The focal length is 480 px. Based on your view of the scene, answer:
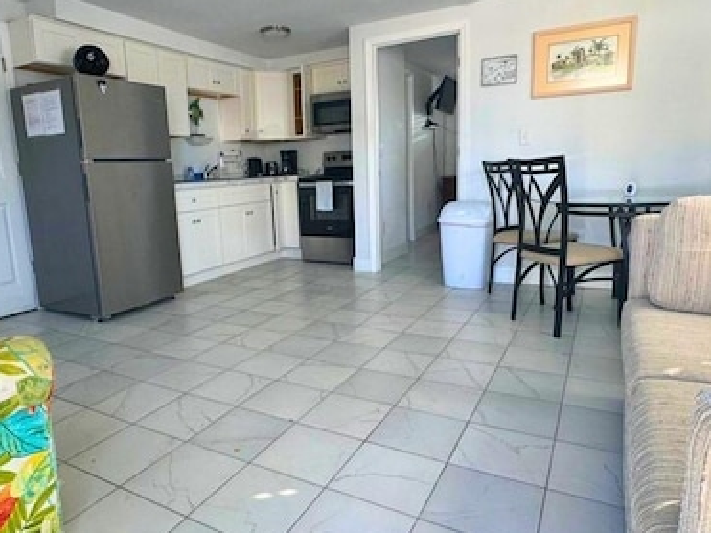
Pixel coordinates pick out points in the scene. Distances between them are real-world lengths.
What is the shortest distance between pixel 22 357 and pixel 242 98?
4494mm

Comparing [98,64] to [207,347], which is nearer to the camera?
[207,347]

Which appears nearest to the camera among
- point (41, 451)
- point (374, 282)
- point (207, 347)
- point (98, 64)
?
point (41, 451)

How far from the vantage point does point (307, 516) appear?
142 cm

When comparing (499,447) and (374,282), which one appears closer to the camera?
(499,447)

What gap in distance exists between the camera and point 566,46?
3.57 metres

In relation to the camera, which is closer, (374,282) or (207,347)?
(207,347)

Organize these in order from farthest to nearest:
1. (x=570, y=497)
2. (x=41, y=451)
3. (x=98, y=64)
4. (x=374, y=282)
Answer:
(x=374, y=282), (x=98, y=64), (x=570, y=497), (x=41, y=451)

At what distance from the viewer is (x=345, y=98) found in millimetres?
4919

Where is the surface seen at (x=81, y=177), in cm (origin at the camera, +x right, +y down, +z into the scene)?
(-181, -58, 294)

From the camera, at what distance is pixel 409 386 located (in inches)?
87.9

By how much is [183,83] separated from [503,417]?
3.86 m

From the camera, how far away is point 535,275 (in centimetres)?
399

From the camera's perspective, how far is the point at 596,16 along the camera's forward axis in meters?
3.46

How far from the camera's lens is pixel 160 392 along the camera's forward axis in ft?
7.11

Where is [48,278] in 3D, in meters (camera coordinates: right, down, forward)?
(-2.26, 0.09, 3.29)

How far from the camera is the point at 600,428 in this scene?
1.89 m

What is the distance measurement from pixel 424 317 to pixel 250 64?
3.53 metres

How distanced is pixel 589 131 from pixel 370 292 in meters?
1.98

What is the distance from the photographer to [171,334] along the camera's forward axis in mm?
2931

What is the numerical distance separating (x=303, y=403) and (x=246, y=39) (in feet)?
12.2

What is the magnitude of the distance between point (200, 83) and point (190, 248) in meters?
1.64

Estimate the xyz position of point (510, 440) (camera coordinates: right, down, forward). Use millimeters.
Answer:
(545, 624, 1815)
